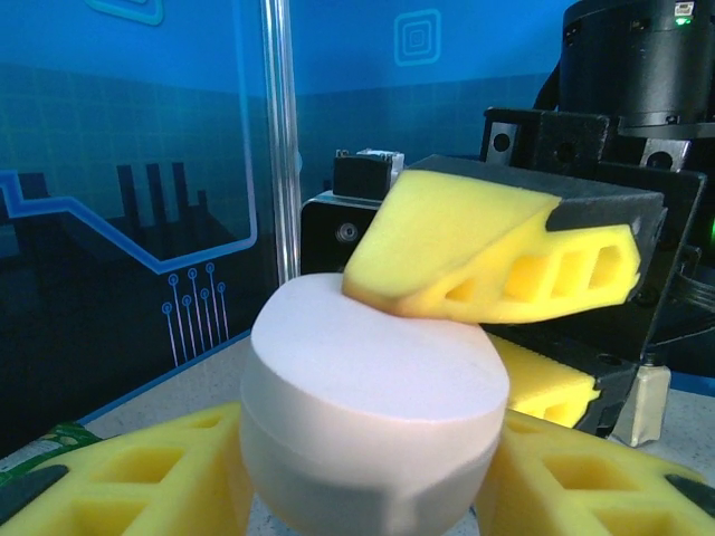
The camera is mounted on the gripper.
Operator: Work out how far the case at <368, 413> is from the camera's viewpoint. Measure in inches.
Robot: 2 in
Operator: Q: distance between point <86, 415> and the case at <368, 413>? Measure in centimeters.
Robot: 63 cm
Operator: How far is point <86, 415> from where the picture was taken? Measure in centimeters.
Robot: 55 cm
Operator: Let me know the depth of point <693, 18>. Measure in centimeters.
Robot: 15 cm
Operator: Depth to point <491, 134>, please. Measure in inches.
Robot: 6 in
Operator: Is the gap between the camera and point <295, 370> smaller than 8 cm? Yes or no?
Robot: Yes
